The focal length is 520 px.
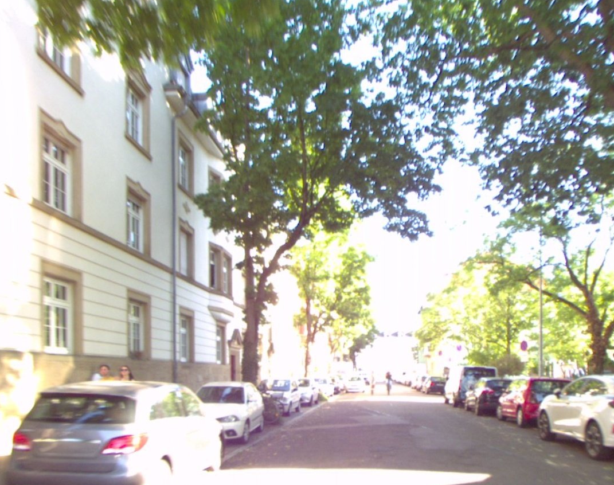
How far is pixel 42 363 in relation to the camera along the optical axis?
1067cm

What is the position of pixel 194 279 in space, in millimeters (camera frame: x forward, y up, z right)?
(20263, -1480, -4296)

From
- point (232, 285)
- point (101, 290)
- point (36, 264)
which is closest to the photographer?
point (36, 264)

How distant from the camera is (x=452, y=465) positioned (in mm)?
8241

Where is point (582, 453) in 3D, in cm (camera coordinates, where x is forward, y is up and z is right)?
(963, -414, 554)

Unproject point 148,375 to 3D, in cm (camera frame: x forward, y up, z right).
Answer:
(1536, -398, -479)

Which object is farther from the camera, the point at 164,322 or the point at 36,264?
the point at 164,322

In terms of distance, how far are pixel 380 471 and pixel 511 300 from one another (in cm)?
3153

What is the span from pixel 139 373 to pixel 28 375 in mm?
4796

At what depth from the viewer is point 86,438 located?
5436mm

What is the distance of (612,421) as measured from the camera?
320 inches

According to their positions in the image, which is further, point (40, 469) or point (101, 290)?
point (101, 290)

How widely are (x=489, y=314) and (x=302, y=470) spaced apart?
32925 mm

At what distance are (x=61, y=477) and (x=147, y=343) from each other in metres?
10.8

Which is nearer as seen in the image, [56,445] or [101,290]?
[56,445]

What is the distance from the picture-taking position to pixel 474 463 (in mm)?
8374

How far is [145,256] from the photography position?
16462 millimetres

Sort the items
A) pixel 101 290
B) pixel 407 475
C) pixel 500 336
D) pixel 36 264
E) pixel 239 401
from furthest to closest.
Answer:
pixel 500 336 → pixel 101 290 → pixel 239 401 → pixel 36 264 → pixel 407 475

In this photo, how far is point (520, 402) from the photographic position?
14.1 m

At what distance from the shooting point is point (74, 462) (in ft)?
17.4

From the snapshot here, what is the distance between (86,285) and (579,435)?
11374 millimetres

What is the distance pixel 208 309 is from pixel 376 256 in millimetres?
11979

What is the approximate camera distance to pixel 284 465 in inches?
359
